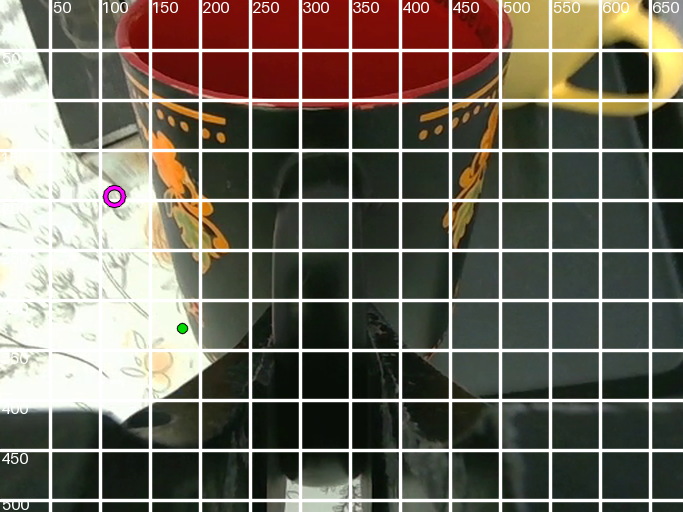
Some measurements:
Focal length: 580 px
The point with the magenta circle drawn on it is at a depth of 29 centimeters.
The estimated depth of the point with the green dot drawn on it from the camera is 28 centimeters.
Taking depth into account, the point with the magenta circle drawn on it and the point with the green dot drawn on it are 8 centimeters apart.
